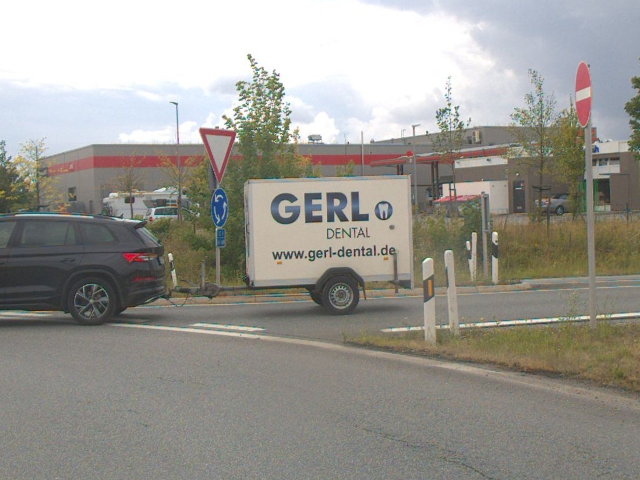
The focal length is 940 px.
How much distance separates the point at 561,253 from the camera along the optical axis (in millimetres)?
29955

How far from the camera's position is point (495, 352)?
9834mm

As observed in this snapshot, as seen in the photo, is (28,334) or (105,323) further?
(105,323)

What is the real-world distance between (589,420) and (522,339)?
11.9 feet

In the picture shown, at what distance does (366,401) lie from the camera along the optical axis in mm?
7623

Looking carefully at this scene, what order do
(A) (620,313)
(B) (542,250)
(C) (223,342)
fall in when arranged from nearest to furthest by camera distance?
(C) (223,342) → (A) (620,313) → (B) (542,250)

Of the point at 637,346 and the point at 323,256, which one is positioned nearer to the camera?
the point at 637,346

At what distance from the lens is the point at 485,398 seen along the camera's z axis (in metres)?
7.67

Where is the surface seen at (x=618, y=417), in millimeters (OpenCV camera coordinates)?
(2165, 1232, 6825)

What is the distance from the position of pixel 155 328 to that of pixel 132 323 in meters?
0.98

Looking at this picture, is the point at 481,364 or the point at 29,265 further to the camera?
the point at 29,265

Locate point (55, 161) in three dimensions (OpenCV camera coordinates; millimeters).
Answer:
(-10603, -3009, 37927)

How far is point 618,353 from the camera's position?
31.5 feet

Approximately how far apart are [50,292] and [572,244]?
20.7m

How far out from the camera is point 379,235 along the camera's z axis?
15017 mm

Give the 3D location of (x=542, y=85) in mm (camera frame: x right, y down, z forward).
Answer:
(8450, -5586, 35339)

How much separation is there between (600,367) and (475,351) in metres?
1.62

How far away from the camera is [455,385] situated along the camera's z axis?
837 centimetres

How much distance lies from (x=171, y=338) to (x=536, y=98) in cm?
2639

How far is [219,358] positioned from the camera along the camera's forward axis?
10.4m

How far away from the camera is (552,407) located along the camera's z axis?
23.7 ft

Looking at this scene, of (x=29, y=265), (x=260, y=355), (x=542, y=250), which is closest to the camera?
(x=260, y=355)

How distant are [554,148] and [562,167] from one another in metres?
1.36
